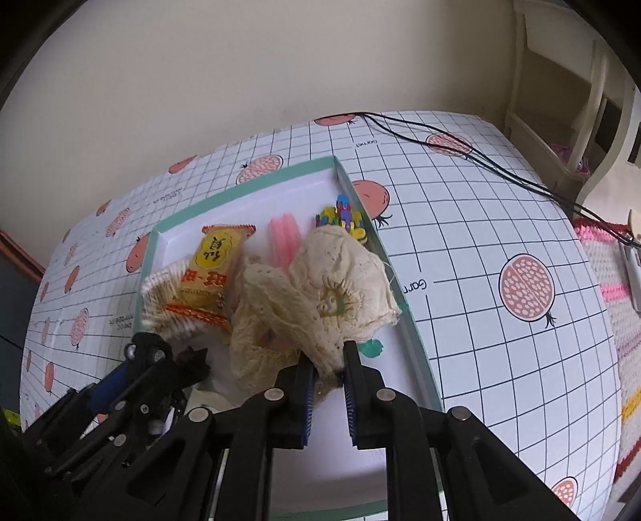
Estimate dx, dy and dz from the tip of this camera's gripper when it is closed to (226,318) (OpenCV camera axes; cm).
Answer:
(-7.2, -1.1, 3.7)

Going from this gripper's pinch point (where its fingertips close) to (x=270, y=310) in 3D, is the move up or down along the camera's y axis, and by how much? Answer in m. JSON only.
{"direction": "up", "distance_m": 0.024}

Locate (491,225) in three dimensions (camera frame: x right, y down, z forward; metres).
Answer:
(0.160, -0.056, 0.194)

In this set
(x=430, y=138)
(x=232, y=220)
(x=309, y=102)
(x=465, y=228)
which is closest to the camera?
(x=465, y=228)

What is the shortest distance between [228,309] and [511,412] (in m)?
0.222

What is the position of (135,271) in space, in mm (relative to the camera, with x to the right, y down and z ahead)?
(-252, -15, 256)

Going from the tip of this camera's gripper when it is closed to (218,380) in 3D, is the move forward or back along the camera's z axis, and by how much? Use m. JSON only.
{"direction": "forward", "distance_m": 0.039}

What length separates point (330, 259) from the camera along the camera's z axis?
0.379 feet

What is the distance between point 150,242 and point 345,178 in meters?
0.226

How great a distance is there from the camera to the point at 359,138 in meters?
0.290

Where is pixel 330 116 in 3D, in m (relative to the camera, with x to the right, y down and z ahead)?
(0.009, -0.271, 0.336)

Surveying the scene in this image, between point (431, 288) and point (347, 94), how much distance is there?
0.364m

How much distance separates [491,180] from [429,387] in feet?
0.792

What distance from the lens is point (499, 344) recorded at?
0.479 ft

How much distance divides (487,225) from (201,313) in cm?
26.1

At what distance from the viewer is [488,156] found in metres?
0.240

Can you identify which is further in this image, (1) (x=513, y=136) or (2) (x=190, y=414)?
(1) (x=513, y=136)

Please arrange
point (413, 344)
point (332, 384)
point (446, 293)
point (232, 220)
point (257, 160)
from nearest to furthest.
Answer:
1. point (332, 384)
2. point (413, 344)
3. point (446, 293)
4. point (232, 220)
5. point (257, 160)

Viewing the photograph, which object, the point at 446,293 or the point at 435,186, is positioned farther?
the point at 435,186

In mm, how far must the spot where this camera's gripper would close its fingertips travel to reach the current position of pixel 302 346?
35

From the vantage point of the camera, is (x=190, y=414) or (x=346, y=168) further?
(x=346, y=168)

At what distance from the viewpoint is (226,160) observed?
12.97 inches

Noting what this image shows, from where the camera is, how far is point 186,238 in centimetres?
25.4

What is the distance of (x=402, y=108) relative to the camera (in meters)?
0.349

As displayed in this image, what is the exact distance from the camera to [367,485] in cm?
11.9

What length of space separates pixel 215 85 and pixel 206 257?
0.347 metres

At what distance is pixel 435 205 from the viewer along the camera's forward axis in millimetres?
215
